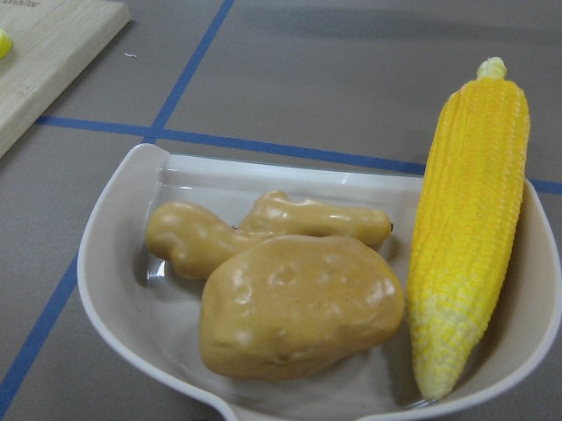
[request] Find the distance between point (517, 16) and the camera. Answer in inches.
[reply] Looks like 15.3 in.
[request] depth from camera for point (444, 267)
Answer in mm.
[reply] Estimated at 186 mm.
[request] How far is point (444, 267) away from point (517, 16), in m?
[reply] Roughly 0.330 m.
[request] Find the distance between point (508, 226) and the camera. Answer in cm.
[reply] I'd estimate 19.0 cm.
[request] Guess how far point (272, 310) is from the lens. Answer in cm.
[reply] Close to 16.0 cm.
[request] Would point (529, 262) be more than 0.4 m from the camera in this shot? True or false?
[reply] false
